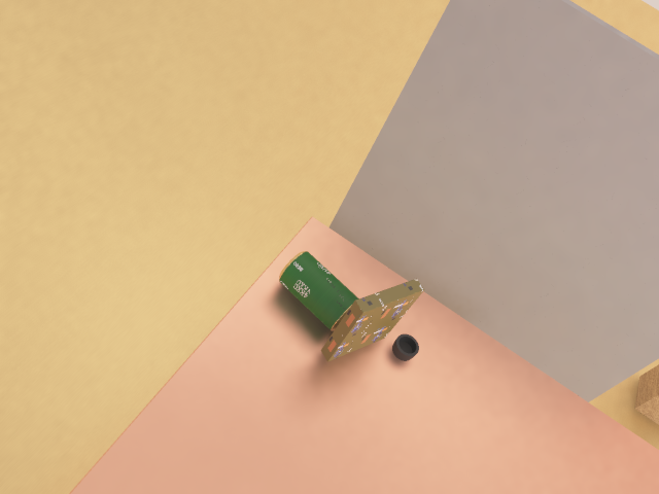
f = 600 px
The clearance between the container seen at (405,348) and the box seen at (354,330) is 1.5cm.
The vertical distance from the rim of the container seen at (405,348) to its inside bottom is 1.5cm.
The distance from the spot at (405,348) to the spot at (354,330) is 15.3cm.
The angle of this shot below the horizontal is 47 degrees.
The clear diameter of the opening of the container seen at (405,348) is 3.1cm.
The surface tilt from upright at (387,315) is 0 degrees.
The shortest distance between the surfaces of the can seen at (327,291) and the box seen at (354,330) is 1.4cm.
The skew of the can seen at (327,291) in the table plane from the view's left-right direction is 40 degrees.
